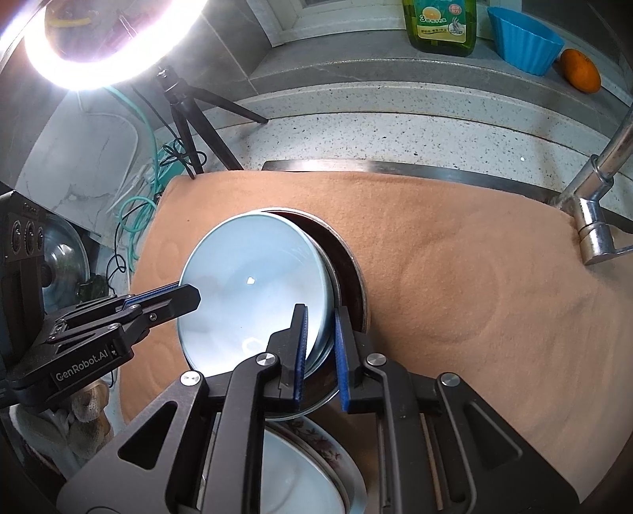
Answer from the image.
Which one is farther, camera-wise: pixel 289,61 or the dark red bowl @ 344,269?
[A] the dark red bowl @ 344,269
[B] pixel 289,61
[B] pixel 289,61
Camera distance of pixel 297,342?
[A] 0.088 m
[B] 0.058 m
[A] 0.088 m
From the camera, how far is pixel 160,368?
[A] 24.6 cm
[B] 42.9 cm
[A] 24.6 cm
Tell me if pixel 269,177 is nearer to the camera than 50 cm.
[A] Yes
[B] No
[A] Yes
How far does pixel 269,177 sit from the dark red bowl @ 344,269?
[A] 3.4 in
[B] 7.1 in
[B] 7.1 in
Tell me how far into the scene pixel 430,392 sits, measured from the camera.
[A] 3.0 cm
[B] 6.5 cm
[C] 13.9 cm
[B] 6.5 cm
